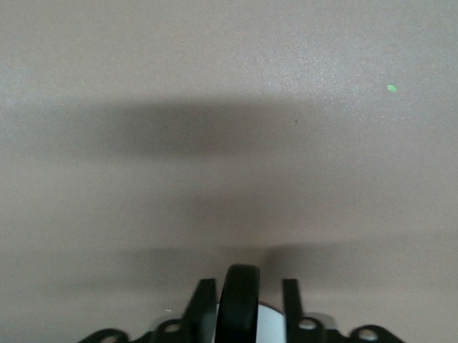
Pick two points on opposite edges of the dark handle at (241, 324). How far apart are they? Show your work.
Physical span ≈ 1.7 cm
Opposite edges: (216, 323), (256, 326)
Span in the image = √((256 − 216)² + (326 − 323)²) = 40 px
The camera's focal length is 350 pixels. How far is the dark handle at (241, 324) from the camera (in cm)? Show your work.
Distance from the camera = focal length × physical span / span in the image = 350 × 1.7 / 40 = 14.9 cm
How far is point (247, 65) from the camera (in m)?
0.185
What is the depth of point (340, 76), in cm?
18.7
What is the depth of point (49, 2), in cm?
17.8
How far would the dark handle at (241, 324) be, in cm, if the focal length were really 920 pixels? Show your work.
Distance from the camera = focal length × physical span / span in the image = 920 × 1.7 / 40 = 39.1 cm
